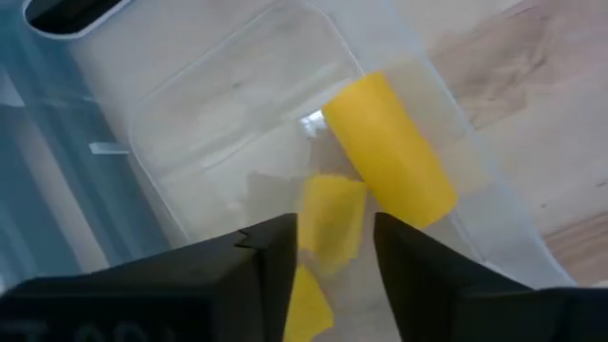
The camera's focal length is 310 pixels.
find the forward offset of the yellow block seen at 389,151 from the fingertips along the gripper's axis 17 mm
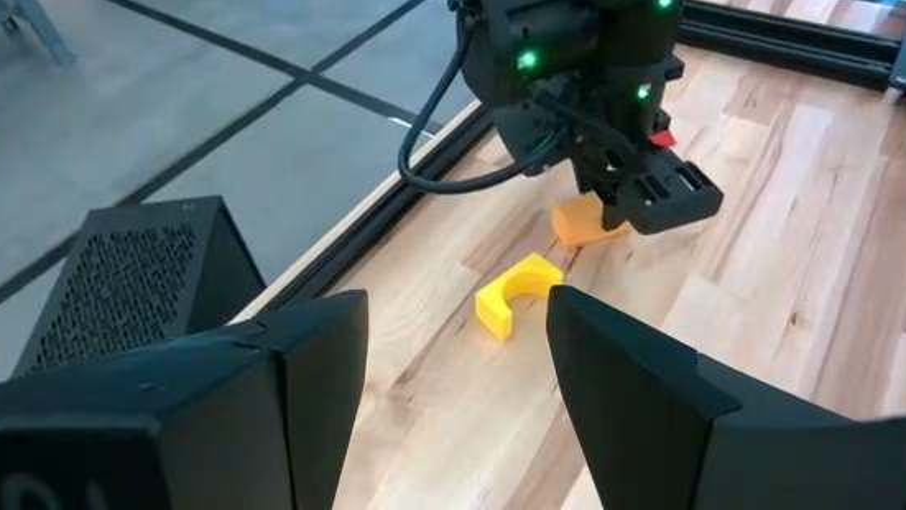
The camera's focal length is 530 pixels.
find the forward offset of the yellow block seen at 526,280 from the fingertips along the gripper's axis 270 mm
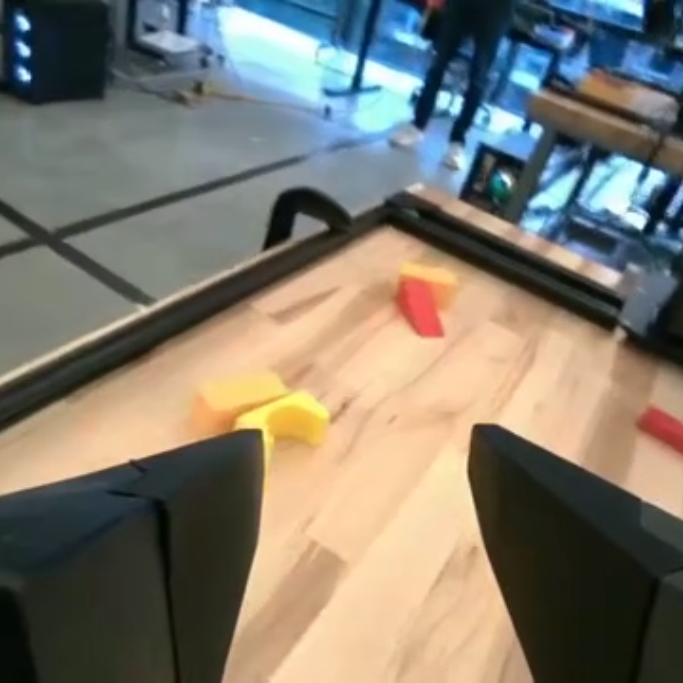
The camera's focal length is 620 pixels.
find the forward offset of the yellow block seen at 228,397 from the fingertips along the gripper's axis 294 mm
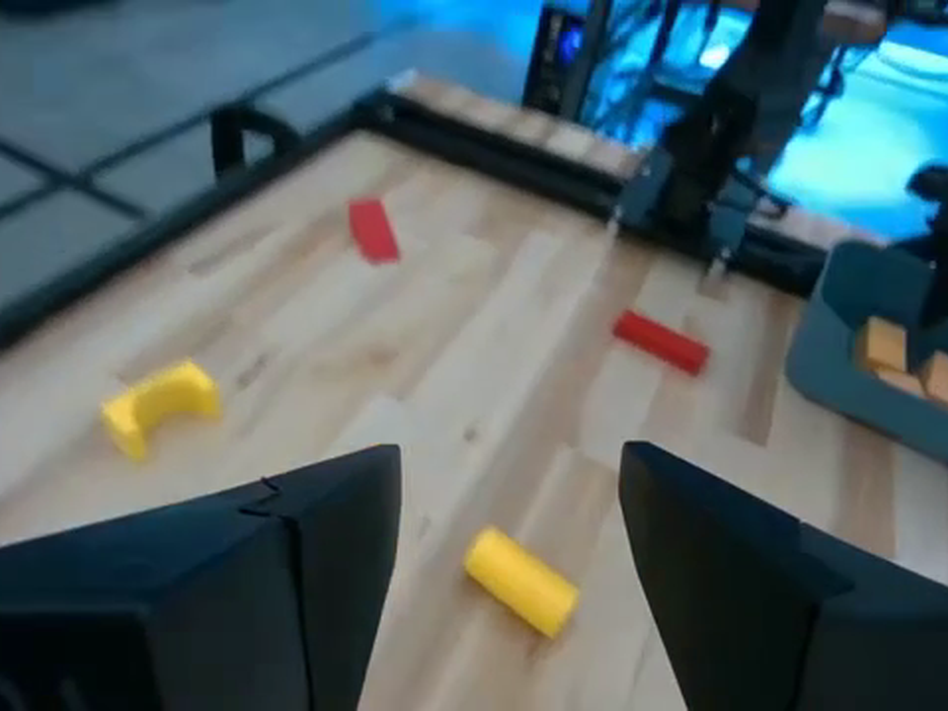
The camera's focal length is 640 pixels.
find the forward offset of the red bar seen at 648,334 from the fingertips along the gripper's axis 405 mm
